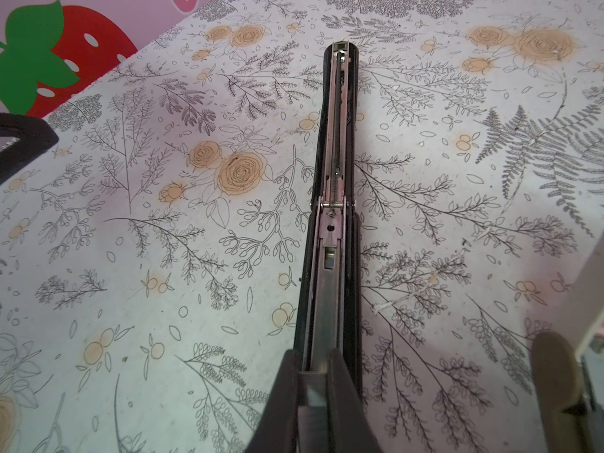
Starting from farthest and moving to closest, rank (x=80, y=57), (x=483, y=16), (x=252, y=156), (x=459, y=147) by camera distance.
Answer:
1. (x=80, y=57)
2. (x=483, y=16)
3. (x=252, y=156)
4. (x=459, y=147)

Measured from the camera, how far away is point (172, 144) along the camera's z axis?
0.750 ft

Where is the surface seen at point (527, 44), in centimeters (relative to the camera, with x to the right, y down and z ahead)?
(18.8, -14.2, 19.9)

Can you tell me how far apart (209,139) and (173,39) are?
0.184 m

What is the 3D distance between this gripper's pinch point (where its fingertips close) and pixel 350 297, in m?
0.046

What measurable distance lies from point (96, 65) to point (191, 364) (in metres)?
0.397

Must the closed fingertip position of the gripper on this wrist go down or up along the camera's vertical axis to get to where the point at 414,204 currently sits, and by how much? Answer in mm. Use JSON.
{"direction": "up", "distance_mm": 61}

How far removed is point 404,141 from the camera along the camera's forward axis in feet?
0.593

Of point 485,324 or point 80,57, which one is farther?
point 80,57

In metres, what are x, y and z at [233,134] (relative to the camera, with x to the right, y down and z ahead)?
(-0.058, -0.074, 0.219)

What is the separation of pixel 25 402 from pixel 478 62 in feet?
1.245

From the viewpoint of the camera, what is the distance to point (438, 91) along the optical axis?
0.195 m

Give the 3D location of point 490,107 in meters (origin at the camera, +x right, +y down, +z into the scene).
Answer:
(0.140, -0.083, 0.179)

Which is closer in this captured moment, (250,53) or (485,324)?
(485,324)

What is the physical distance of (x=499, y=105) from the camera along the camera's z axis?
0.178 m

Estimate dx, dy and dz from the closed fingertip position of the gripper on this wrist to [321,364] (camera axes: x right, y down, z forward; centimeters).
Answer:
(0.6, 1.2, 2.5)

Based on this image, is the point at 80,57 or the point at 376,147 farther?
the point at 80,57

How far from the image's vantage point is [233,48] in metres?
0.278

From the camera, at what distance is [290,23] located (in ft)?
0.916

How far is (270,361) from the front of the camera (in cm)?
13.8

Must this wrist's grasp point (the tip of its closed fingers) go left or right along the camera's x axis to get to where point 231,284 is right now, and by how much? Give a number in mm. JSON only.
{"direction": "left", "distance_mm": 47}

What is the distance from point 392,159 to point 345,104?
49 millimetres

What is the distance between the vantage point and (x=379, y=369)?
0.413 feet

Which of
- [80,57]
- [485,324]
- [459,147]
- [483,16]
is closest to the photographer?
[485,324]

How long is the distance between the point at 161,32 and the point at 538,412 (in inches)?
21.03

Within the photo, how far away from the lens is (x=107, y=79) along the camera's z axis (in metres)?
0.298
